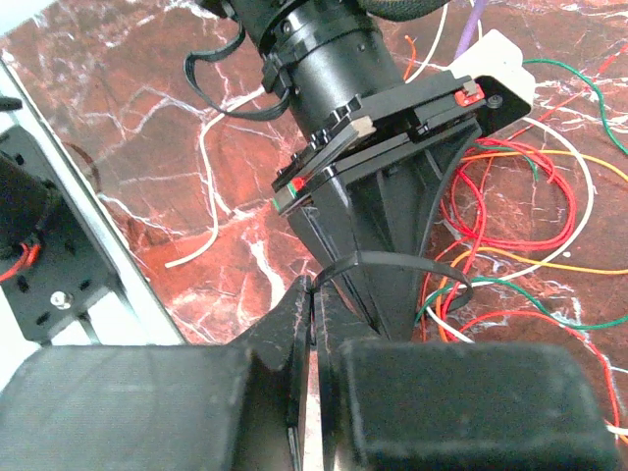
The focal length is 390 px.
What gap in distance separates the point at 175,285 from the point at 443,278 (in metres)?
0.173

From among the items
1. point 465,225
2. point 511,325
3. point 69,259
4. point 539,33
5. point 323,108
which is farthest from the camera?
point 539,33

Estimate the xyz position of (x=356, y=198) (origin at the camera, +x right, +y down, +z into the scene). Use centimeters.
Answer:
(1.8, -1.7, 16.9)

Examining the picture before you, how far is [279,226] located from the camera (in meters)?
0.261

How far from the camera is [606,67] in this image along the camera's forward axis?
0.873ft

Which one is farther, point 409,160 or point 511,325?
point 511,325

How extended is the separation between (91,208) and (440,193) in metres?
0.259

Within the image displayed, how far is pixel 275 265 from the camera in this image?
0.251 metres

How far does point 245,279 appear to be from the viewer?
25.0 cm

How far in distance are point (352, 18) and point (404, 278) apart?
0.120 m

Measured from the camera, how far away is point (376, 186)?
0.166m

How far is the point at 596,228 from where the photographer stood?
225 millimetres

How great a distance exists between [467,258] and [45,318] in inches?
10.88

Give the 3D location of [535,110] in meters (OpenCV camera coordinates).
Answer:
(0.150, -0.088, 0.262)

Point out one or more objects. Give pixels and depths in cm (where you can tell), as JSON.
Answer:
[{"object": "zip tie", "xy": [392, 259]}, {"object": "worktop", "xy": [148, 129], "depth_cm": 31.9}]

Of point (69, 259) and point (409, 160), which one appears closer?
point (409, 160)

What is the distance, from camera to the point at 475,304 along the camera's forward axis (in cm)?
21.9

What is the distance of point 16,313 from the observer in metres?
0.256
